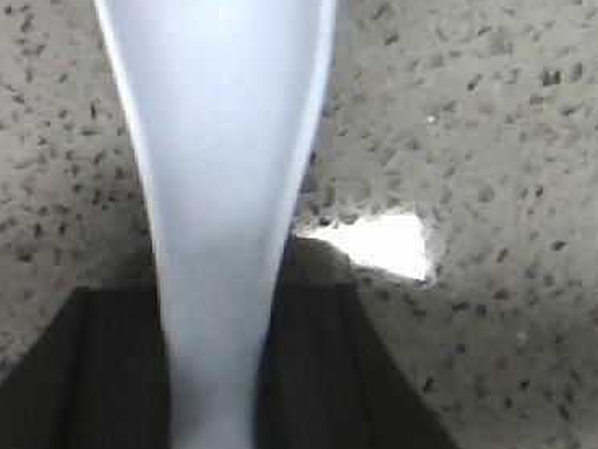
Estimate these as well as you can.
What's the depth of pixel (328, 5) in this frame? (in cm) 10.6 centimeters
What's the depth of pixel (438, 88) in this frame? (in cm) 13.0 centimeters
What's the depth of pixel (164, 300) in this frame? (in cm) 10.9 centimeters
What's the depth of pixel (522, 119) in this frame? (in cm) 13.2 centimeters
What's the depth of pixel (436, 446) in this frame? (in cm) 8.6 centimeters
What's the depth of pixel (378, 428) in this frame? (in cm) 8.7 centimeters
Is the separation between pixel (433, 273) and the camera under 20 centimeters? Yes or no? Yes
